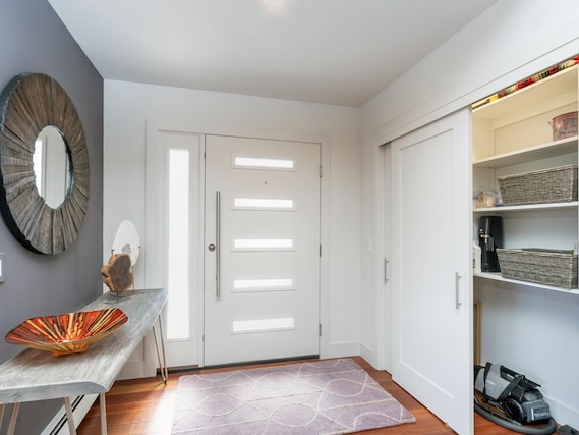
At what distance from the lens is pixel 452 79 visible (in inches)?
78.9

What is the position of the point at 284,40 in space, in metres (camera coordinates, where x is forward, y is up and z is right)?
(2.10, 1.19, -0.03)

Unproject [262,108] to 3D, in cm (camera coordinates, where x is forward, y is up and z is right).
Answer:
(304, 105, -26)

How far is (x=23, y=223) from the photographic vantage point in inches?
58.7

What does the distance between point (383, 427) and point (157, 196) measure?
2.47 meters

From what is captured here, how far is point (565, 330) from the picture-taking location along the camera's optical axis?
2.01 m

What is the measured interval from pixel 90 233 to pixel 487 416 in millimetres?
3104

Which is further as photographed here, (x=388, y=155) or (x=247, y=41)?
(x=388, y=155)

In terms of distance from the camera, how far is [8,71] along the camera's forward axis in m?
1.44

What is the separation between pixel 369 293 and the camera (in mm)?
3028

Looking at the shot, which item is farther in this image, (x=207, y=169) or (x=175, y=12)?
(x=207, y=169)

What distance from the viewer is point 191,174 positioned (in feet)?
9.41

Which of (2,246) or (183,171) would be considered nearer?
(2,246)

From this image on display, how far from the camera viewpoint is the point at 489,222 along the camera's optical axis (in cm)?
238

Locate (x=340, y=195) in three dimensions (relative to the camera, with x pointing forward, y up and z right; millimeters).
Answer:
(3203, 229, 526)

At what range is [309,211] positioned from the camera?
3.12 m

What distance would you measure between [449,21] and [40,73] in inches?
90.8

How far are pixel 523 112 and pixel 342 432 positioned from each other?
2.64 m

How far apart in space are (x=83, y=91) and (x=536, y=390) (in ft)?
12.4

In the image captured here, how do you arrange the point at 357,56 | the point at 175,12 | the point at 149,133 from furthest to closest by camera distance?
the point at 149,133
the point at 357,56
the point at 175,12

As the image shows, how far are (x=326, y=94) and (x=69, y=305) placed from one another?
2620 mm

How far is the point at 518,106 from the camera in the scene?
2338mm

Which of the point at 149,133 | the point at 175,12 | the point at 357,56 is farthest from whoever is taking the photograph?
the point at 149,133
